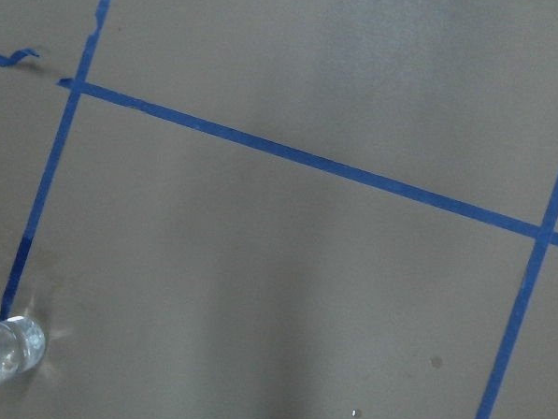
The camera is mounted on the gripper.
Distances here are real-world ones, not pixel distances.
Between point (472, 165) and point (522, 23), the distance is 0.12 m.
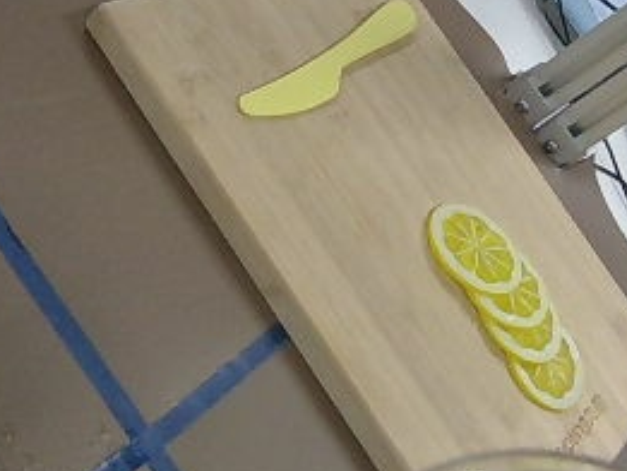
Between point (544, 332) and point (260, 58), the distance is 0.21 m.
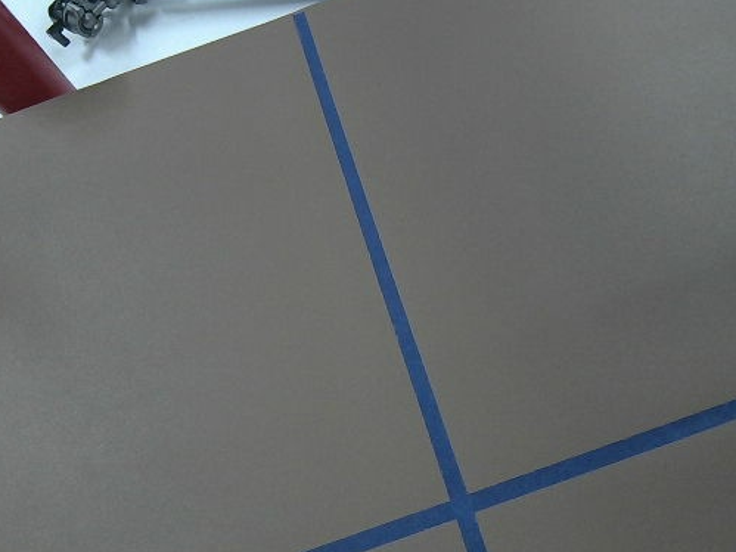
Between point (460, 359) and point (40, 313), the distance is 0.29 m.
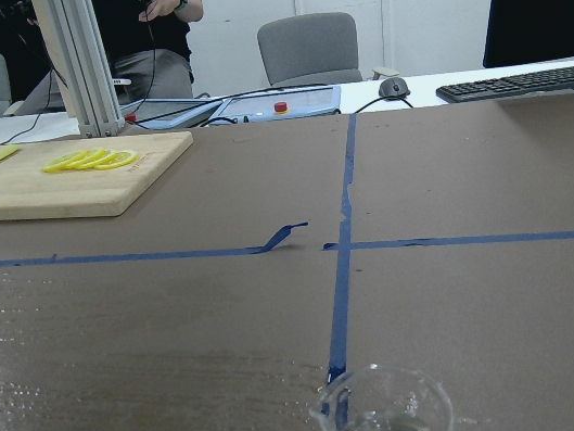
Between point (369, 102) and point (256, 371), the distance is 0.99 m.
